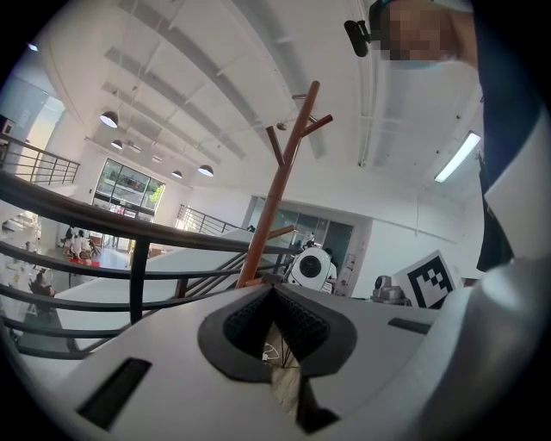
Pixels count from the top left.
Prompt: Give the depth of the surface at (184, 190) relative to the camera.
Options: 18 ft | 4 ft | 8 ft
Response: 18 ft

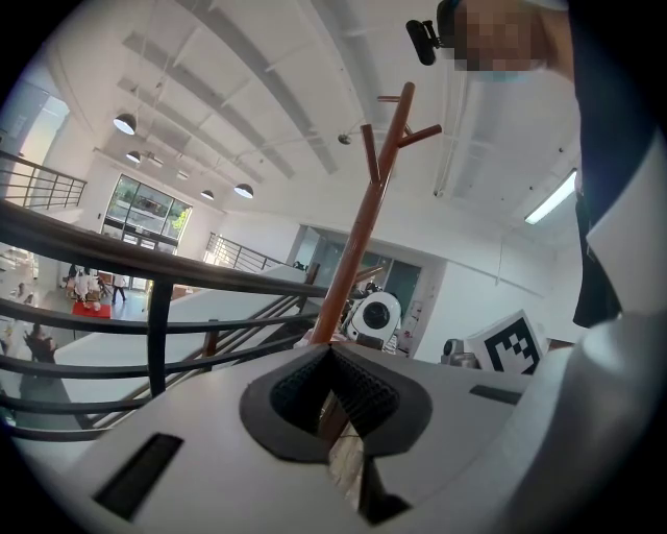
Prompt: Give the depth of the surface at (449, 144) relative to the camera.
Options: 5 ft | 3 ft | 12 ft | 8 ft
Response: 5 ft

